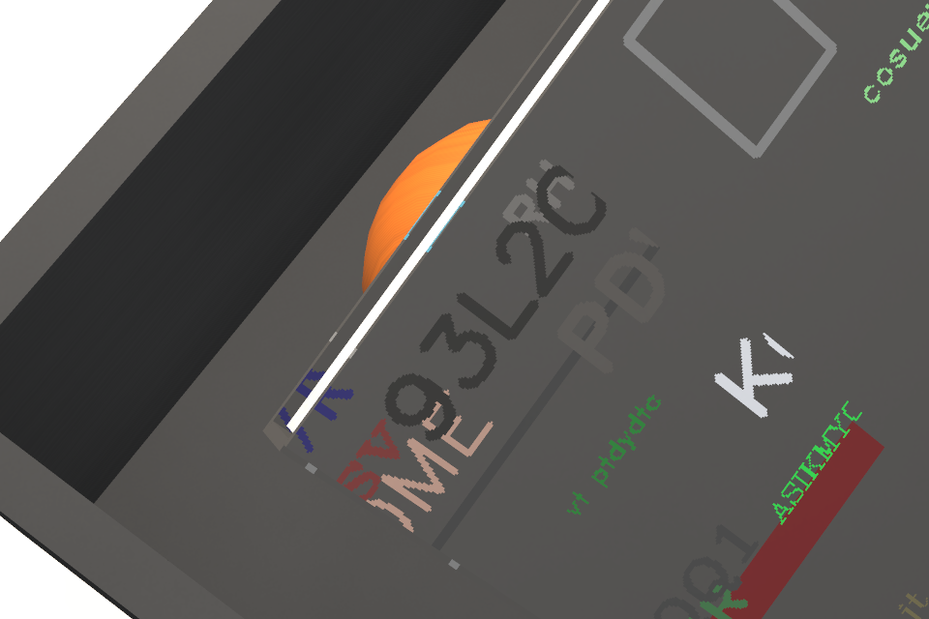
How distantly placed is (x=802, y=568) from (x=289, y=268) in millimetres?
222

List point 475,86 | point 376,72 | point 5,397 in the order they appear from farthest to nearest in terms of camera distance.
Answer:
point 475,86 → point 376,72 → point 5,397

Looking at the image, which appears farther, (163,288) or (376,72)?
(376,72)

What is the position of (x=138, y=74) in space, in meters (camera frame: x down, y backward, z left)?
(-0.064, -0.473, 0.089)

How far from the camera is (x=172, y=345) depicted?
41.2cm

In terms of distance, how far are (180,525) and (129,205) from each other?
0.378ft

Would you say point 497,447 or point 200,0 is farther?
point 200,0

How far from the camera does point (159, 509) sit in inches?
16.97

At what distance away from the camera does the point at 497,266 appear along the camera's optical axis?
23.1 centimetres

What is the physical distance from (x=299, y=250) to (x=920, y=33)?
0.766ft

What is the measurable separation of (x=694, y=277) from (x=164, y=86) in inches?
5.46

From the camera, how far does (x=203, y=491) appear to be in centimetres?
43.2

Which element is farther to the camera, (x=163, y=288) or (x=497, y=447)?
(x=163, y=288)

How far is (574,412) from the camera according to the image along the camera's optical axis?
240 millimetres

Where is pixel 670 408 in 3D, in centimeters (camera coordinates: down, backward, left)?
(1.4, -24.4, -2.9)

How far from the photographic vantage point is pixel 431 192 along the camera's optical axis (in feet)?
1.148

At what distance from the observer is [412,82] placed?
44.9cm

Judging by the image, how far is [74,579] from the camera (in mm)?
428

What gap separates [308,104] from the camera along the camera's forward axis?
393mm

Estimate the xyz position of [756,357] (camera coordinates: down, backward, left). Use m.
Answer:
(0.007, -0.247, -0.042)

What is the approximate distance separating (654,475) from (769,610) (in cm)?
3.0

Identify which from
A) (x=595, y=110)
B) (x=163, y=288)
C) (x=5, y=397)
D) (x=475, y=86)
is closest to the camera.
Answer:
(x=595, y=110)
